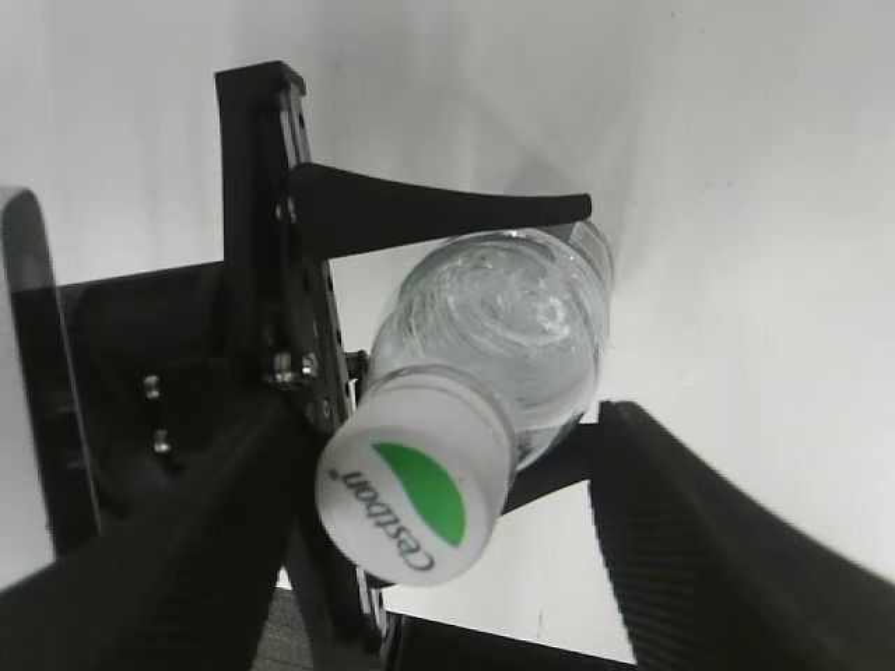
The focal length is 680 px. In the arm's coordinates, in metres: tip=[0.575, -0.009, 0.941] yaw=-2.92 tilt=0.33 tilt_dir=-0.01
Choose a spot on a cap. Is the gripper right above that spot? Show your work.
Cap: pixel (416, 481)
Where the gripper would land: (444, 453)
Offset right in the picture ≈ -0.001 m
Offset up in the picture ≈ 0.002 m
Picture right, in the arm's axes = (cos(yaw), sin(yaw)) = (cos(-2.92), sin(-2.92)) = (-0.976, -0.220)
Picture up, in the arm's axes = (-sin(yaw), cos(yaw)) = (0.220, -0.976)
Move = offset right × picture right + offset up × picture up = -0.001 × (-0.976, -0.220) + 0.002 × (0.220, -0.976) = (0.001, -0.002) m
Goal = tip + move = (0.575, -0.009) + (0.001, -0.002) = (0.576, -0.011) m
Length of the move = √(0.001² + (-0.002)²) = 0.002 m
Lined up (within 0.02 m)? 0.002 < 0.02, so yes
